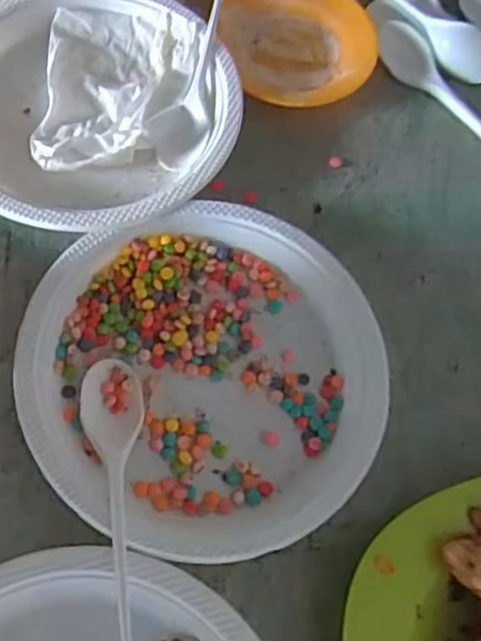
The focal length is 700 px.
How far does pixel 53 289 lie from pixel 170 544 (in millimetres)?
156

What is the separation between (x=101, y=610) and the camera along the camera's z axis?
361mm

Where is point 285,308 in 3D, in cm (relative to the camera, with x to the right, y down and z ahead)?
(2.7, -0.9, 44.3)

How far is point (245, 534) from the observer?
1.221 ft

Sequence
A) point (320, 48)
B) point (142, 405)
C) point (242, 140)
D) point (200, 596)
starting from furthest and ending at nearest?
1. point (320, 48)
2. point (242, 140)
3. point (142, 405)
4. point (200, 596)

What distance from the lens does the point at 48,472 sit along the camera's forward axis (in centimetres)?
36.7

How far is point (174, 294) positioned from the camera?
0.43m

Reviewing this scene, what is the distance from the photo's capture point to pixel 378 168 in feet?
1.62

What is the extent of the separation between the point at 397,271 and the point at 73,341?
21.4 cm

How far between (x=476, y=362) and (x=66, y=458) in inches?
10.04

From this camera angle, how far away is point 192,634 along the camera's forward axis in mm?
366

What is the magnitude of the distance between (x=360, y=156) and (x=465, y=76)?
0.384ft

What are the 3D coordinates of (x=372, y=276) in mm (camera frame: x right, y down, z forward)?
(85, -30, 463)

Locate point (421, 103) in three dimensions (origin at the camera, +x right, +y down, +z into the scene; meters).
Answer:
(0.134, -0.162, 0.524)

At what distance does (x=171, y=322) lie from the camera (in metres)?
0.42

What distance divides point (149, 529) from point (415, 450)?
0.524 feet

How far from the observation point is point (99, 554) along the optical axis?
357 millimetres

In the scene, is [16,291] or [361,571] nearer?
[361,571]

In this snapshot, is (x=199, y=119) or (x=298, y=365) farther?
(x=199, y=119)

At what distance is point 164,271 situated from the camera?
43.1 cm

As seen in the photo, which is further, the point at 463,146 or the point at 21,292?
the point at 463,146

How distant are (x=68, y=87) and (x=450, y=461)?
34.4 centimetres

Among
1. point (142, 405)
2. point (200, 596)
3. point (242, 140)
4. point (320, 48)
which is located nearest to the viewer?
point (200, 596)
